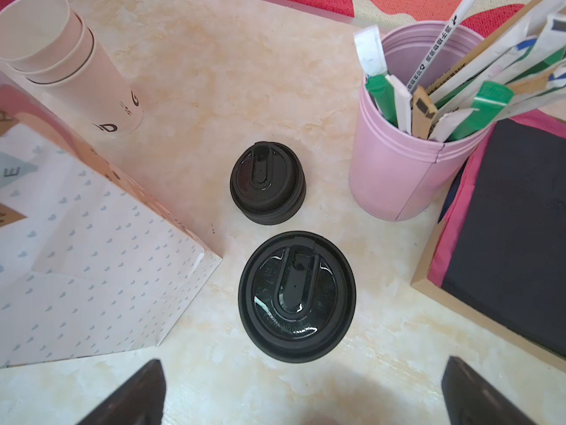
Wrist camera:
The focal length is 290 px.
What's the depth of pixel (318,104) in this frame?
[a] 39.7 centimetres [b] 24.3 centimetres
[a]
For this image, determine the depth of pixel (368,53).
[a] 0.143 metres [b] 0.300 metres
[a]
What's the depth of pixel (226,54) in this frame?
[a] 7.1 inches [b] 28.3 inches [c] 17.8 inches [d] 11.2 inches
[c]
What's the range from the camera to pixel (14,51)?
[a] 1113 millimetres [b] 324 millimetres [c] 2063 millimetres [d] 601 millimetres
[b]
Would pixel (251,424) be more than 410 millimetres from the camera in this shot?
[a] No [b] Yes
[a]
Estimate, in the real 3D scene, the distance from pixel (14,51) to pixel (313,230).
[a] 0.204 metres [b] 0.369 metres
[b]
